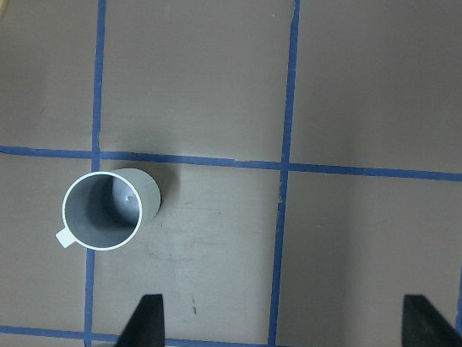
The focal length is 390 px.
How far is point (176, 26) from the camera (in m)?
0.488
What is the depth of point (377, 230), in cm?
50.1
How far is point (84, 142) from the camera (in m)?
0.499
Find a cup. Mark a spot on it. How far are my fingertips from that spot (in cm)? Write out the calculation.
Where the fingertips would meet: pixel (280, 303), depth ≈ 16.0 cm
Cup: pixel (107, 206), depth ≈ 50.2 cm
Forward = object depth − fingertip depth = 50.2 − 16.0 = 34.2 cm
Right of the fingertips ≈ -19.5 cm
Down from the fingertips ≈ -0.3 cm
Straight-line distance = √(forward² + right² + down²) = √(34.2² + (-19.5)² + (-0.3)²) = 39.4 cm
